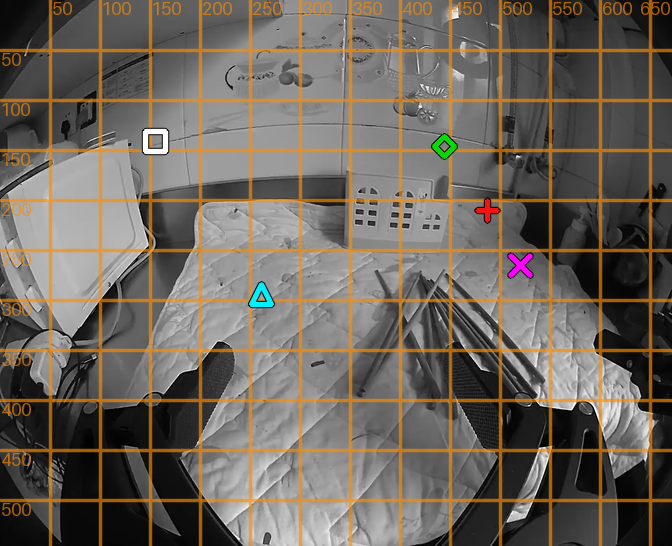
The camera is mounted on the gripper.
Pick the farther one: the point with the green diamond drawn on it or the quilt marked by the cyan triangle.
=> The point with the green diamond drawn on it.
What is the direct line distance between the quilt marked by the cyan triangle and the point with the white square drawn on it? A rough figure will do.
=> Roughly 427 millimeters.
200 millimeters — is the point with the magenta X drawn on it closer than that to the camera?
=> No.
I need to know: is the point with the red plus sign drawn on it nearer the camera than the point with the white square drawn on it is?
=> No.
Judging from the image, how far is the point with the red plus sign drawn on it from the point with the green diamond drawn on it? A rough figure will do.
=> Roughly 185 millimeters.
